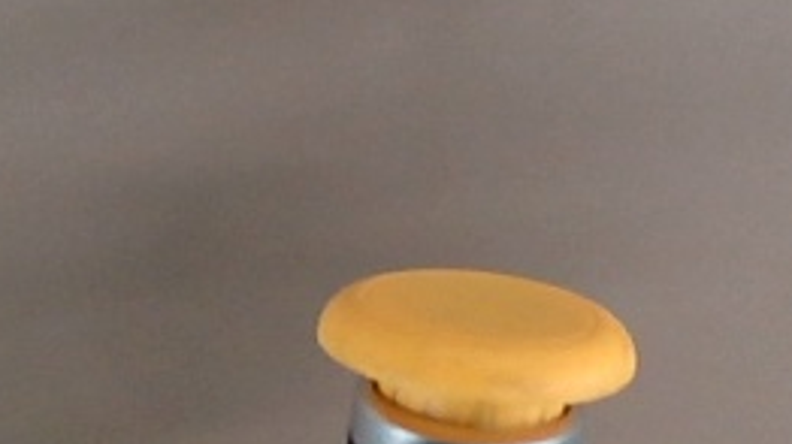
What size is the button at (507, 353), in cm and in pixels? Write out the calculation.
Physical span ~ 3.9 cm
Opposite edges: (317, 336), (633, 365)
Apparent span = sqrt((633 - 317)**2 + (365 - 336)**2) = 317 px
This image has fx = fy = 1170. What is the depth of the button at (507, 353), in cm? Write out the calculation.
Distance = focal length * physical span / apparent span = 1170 * 3.9 / 317 = 14.4 cm
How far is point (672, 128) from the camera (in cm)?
36.1
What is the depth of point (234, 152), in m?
0.361
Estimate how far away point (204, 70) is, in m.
0.355
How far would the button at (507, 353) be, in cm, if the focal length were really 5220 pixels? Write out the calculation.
Distance = focal length * physical span / apparent span = 5220 * 3.9 / 317 = 64.2 cm
